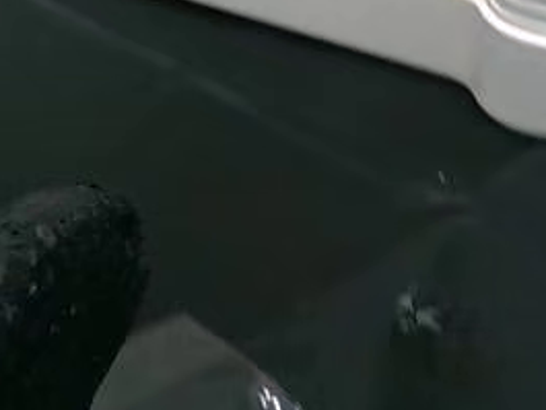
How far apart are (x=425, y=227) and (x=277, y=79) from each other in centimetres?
9.8

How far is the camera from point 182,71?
32.4 cm

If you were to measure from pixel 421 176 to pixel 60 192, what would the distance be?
19.6 cm

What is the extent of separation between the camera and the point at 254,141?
0.291 meters

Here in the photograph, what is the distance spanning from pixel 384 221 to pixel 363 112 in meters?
0.061

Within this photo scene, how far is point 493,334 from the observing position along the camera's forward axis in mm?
214

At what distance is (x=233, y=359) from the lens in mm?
213

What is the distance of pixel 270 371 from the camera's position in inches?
8.26

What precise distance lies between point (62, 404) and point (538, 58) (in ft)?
0.731

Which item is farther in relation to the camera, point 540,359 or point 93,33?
point 93,33

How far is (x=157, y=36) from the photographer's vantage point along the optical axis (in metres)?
0.342

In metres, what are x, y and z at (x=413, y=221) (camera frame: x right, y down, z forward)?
(0.043, 0.005, 0.253)

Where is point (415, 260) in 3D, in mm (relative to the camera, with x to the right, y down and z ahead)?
(41, 16, 240)

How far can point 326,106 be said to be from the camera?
305 mm

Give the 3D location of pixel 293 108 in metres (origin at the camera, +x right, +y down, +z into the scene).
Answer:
(0.008, -0.036, 0.305)

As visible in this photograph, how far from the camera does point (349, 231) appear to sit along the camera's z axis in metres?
0.251

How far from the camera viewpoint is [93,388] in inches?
3.52

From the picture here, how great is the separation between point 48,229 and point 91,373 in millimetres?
17

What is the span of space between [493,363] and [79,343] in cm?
14.6
